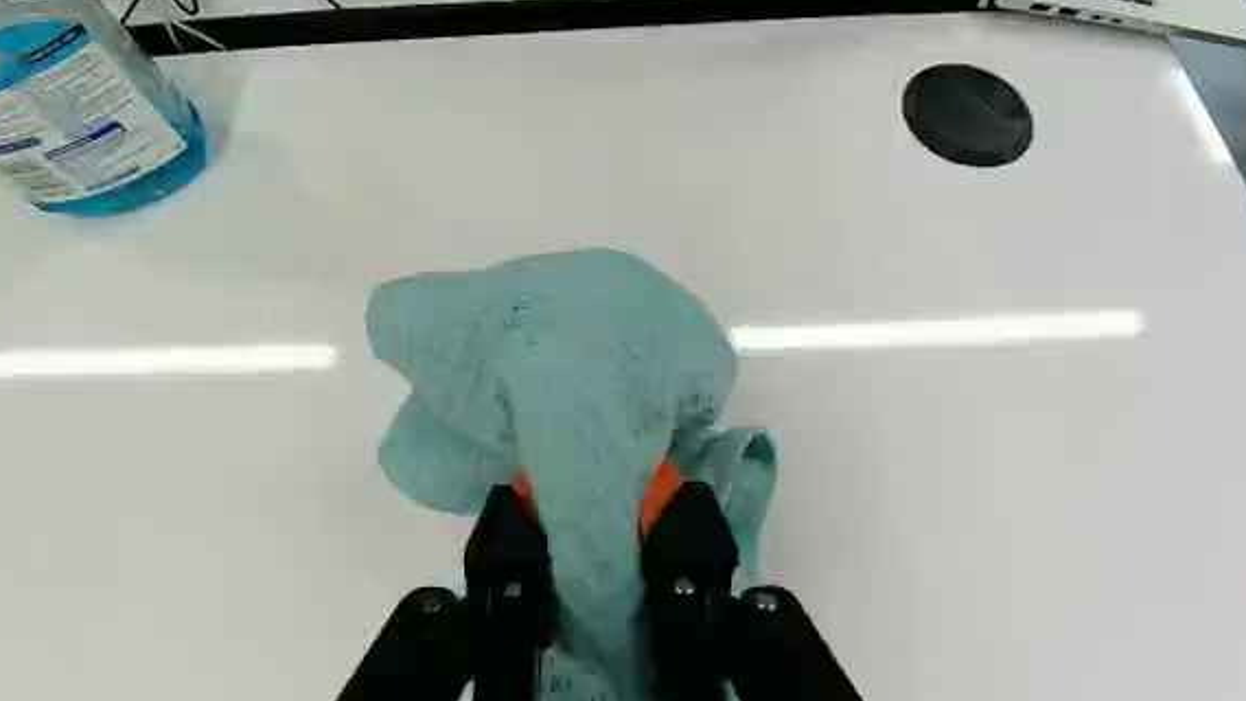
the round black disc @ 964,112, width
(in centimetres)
9 cm.
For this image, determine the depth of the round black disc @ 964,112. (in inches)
14 in.
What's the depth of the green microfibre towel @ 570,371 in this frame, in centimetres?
12 cm.
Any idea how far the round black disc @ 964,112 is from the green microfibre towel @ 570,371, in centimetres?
40 cm.
